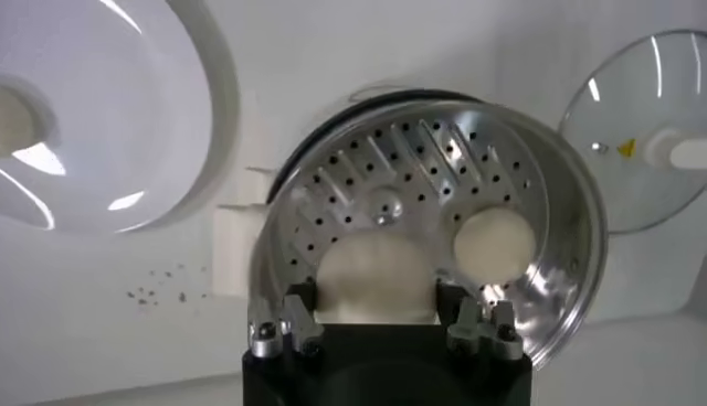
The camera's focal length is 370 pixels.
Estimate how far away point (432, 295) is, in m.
0.229
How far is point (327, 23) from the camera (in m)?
0.415
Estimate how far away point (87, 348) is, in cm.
52.7
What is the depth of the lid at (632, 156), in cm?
55.8
